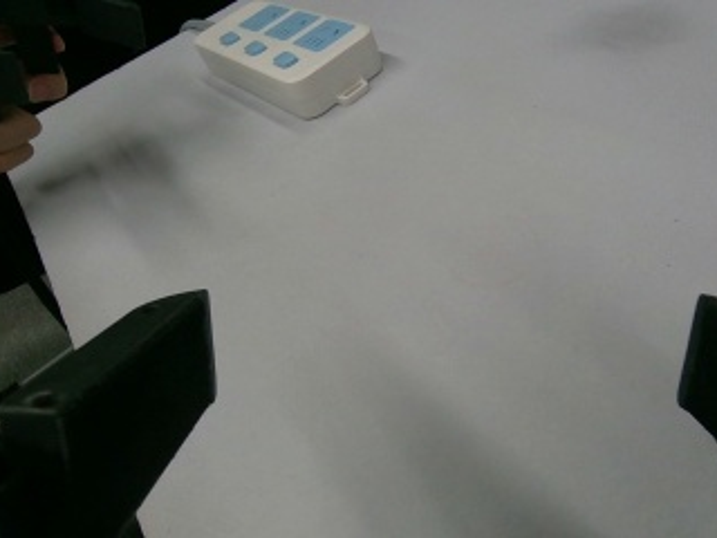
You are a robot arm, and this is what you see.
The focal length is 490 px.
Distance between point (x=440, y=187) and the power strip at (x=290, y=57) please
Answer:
Roughly 150 millimeters.
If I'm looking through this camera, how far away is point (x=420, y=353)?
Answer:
The depth is 185 millimeters.
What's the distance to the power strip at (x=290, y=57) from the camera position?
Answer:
316 millimeters from the camera.
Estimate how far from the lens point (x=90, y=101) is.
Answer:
Roughly 472 millimeters.
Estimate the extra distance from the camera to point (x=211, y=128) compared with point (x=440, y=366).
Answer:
Point (x=211, y=128) sits 178 millimeters further back.
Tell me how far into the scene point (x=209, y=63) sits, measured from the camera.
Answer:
The depth is 393 millimeters.
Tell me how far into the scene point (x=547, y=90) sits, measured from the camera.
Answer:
Its depth is about 254 millimeters.
